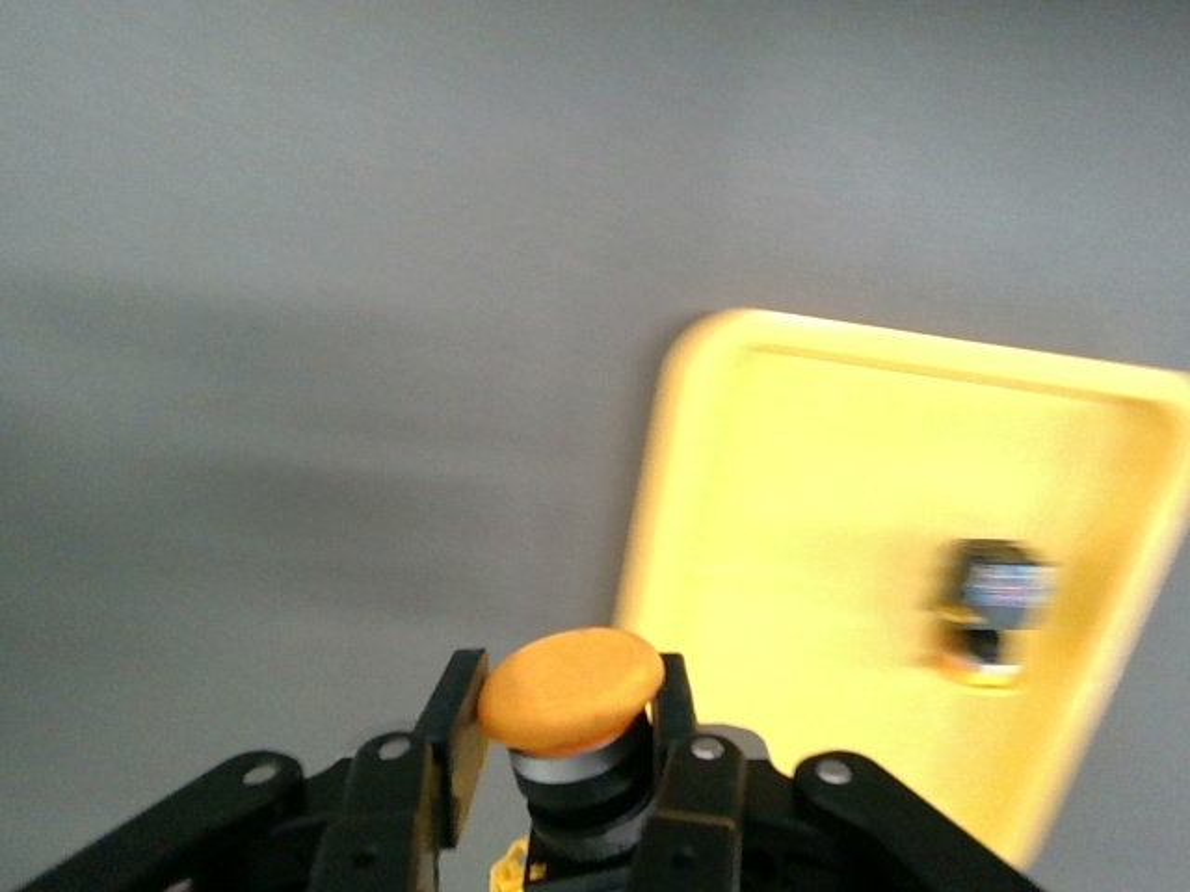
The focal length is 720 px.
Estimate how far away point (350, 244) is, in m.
0.33
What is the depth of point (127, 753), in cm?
42.0
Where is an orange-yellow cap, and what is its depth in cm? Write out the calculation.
Pixel: (577, 686)
Edges: (481, 721), (661, 661)
Size in pixels = √((661 - 481)² + (721 - 661)²) = 190 px
True size ≈ 3.6 cm
Distance = focal length × true size / size in pixels = 720 × 3.6 / 190 = 13.6 cm
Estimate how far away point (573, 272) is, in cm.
33.6
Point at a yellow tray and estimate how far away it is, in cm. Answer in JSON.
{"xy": [824, 454], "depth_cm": 36.9}
